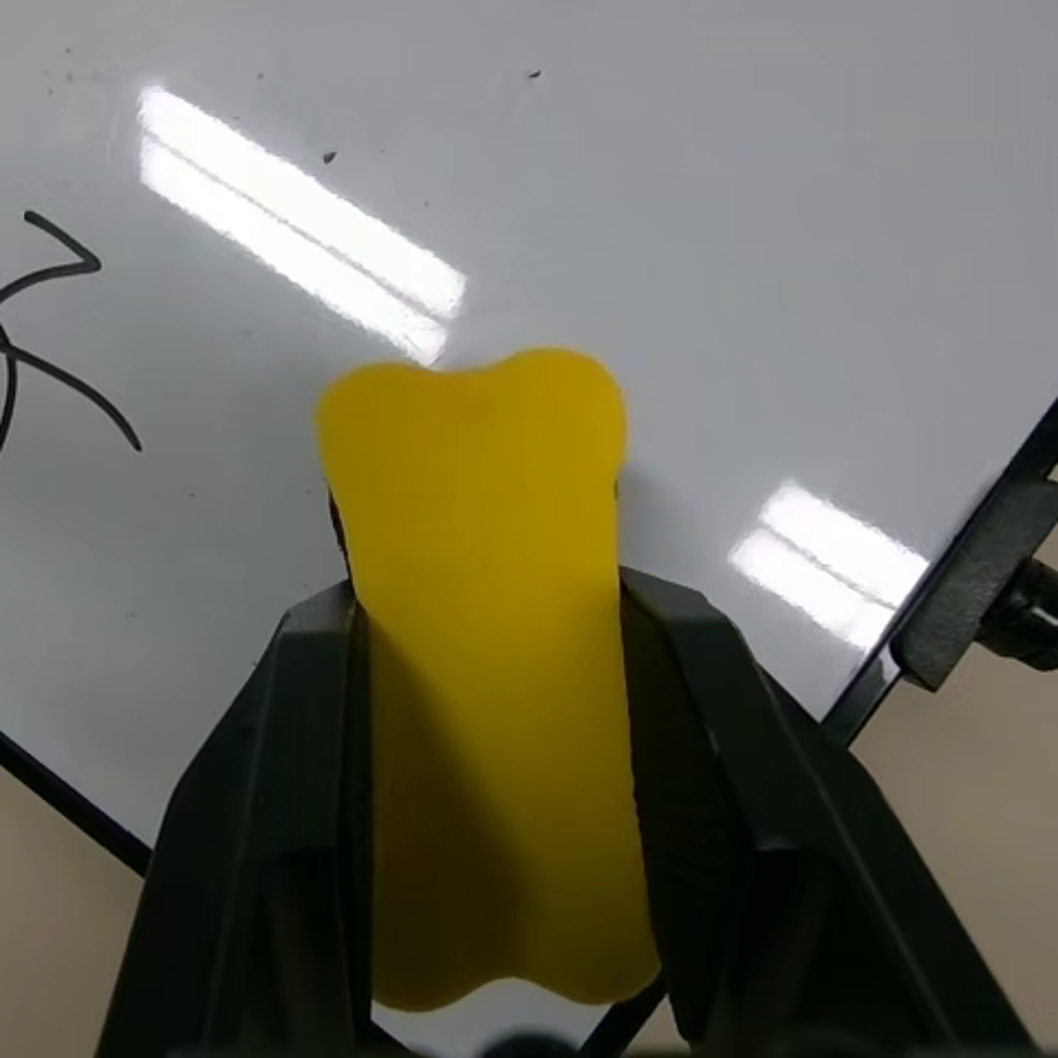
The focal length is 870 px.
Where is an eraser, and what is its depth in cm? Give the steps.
Position in the image: (477, 554)
Endpoints: (466, 372), (525, 979)
Size in pixels = √((525 - 466)² + (979 - 372)²) = 610 px
Actual size ≈ 6.4 cm
Depth = focal length · actual size / size in pixels = 870 · 6.4 / 610 = 9.1 cm
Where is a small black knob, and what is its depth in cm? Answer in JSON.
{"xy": [1039, 602], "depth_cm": 12.6}
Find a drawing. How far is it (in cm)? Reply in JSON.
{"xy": [16, 375], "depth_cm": 14.8}
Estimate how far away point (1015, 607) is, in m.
0.126
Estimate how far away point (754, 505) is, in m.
0.129
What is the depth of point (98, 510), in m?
0.145
